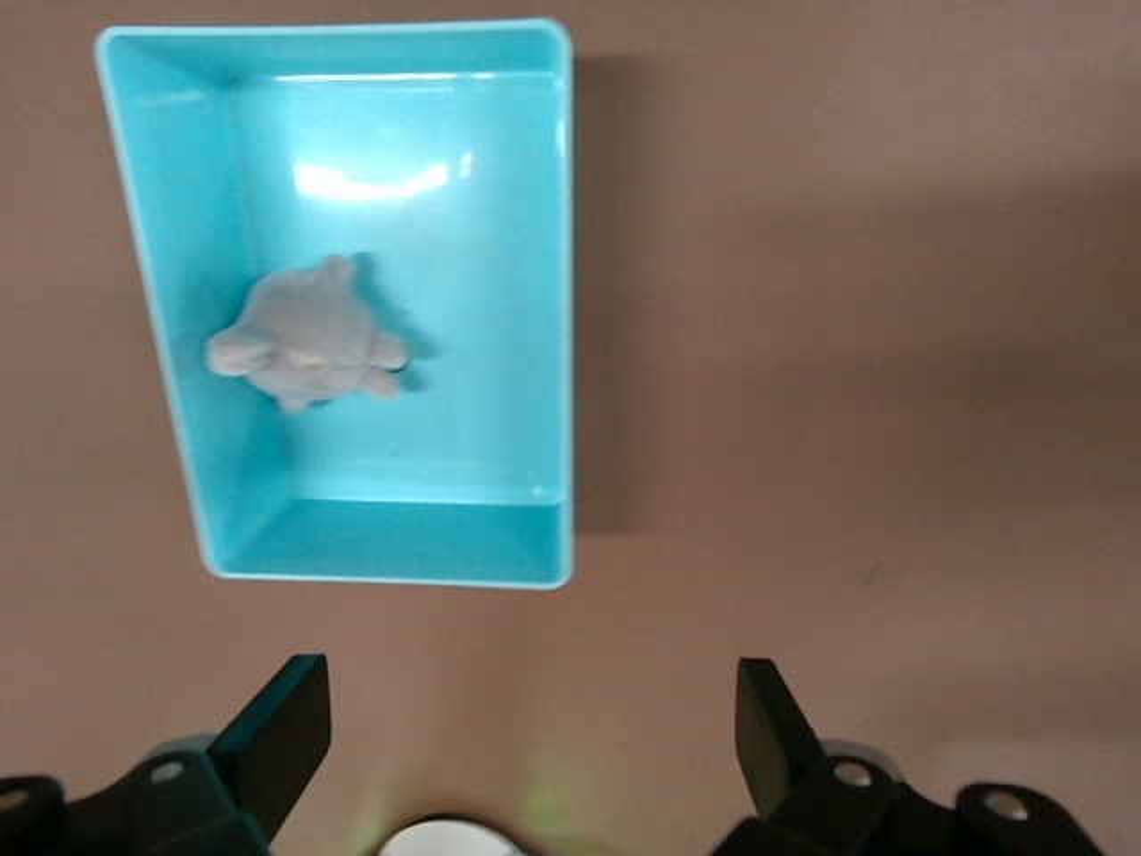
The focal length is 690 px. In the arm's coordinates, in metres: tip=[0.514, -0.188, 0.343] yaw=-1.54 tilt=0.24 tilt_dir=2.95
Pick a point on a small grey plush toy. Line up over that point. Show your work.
Small grey plush toy: at (307, 343)
Spot straight below the gripper: (586, 368)
Offset right in the image: about -0.170 m
Offset up in the image: about 0.033 m
Image right, in the arm's axes = (cos(yaw), sin(yaw)) = (cos(-1.54), sin(-1.54)) = (0.031, -1.000)
Image up, in the arm's axes = (-sin(yaw), cos(yaw)) = (1.000, 0.031)
Move = offset right * image right + offset up * image up = -0.170 * (0.031, -1.000) + 0.033 * (1.000, 0.031) = (0.028, 0.171) m
New position = tip + move = (0.514, -0.188) + (0.028, 0.171) = (0.542, -0.017) m
Distance to move = sqrt(0.028^2 + 0.171^2) = 0.173 m
Lined up before the move (within 0.02 m)? 0.173 >= 0.02, so no
